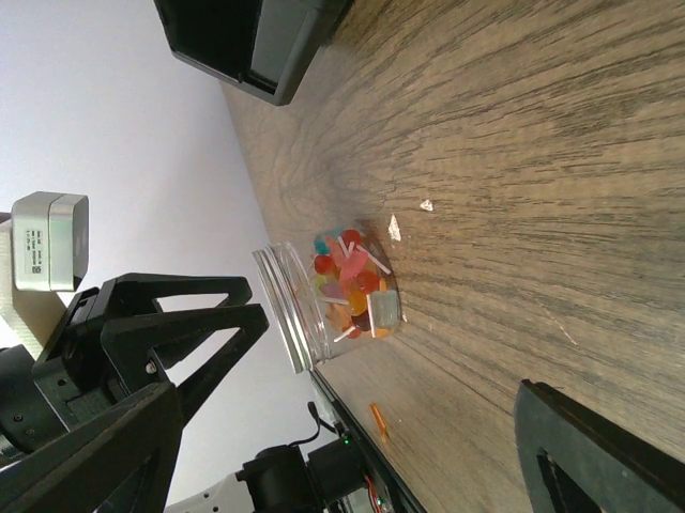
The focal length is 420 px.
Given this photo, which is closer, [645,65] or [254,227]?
[645,65]

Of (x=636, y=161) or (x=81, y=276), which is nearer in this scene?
(x=636, y=161)

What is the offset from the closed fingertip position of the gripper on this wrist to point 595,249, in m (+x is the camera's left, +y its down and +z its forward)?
(-0.066, -0.036, 0.015)

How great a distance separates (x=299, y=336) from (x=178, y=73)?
0.608 m

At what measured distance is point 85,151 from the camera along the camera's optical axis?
64.7 centimetres

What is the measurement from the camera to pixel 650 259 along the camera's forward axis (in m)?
0.097

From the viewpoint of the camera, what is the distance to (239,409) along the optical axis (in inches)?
30.66

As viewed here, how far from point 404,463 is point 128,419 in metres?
0.346

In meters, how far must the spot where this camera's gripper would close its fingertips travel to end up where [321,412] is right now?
0.730

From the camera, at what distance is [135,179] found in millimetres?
673

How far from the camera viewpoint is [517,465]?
7.29 inches

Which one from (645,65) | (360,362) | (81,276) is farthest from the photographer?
(360,362)

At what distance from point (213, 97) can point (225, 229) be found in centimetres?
22.1

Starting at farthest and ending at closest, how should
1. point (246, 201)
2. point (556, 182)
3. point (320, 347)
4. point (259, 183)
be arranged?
point (246, 201)
point (259, 183)
point (320, 347)
point (556, 182)

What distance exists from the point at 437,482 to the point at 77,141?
68.1 cm

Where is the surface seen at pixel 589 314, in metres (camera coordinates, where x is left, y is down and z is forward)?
(-0.072, 0.017, 0.119)

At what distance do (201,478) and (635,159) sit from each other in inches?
34.10

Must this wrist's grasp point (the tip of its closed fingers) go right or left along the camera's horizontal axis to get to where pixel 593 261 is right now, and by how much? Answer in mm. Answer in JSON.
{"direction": "right", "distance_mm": 67}

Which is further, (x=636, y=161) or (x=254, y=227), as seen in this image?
(x=254, y=227)

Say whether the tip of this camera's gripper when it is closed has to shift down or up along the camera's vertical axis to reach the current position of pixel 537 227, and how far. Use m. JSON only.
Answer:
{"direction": "up", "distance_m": 0.043}

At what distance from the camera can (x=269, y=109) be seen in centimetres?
40.5

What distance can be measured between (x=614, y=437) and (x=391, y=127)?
0.156 metres

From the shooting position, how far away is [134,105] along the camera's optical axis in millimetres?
661

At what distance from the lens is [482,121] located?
13.4 cm

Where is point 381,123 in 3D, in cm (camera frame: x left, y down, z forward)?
(-2.0, -6.3, 19.9)

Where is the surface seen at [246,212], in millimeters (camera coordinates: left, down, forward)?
(164, -78, 733)

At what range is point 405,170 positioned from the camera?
19.2 centimetres
